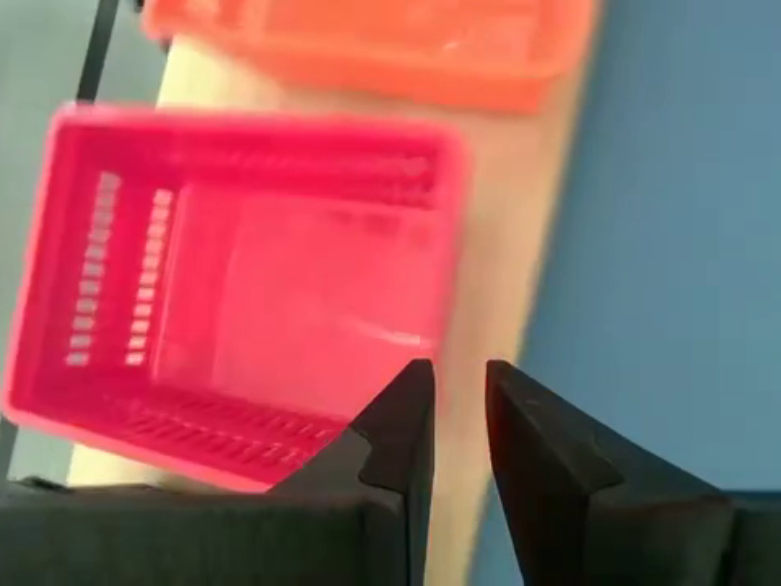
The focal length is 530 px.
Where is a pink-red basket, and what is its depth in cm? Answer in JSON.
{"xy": [238, 293], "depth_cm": 22.9}
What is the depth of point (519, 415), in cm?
8.0
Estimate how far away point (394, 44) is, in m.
0.222
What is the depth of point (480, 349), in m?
0.201
